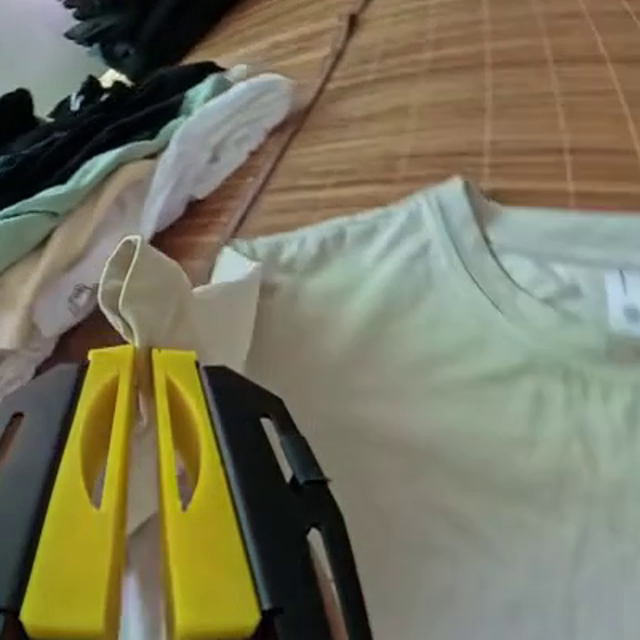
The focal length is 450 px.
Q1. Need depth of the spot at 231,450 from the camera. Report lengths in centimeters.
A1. 8

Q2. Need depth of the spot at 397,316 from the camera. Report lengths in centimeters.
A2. 27

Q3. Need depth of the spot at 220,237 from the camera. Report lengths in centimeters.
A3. 38

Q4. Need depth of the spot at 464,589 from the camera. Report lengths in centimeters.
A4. 17

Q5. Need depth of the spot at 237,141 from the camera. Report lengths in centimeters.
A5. 44

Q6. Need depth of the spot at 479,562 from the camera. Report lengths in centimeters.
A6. 18

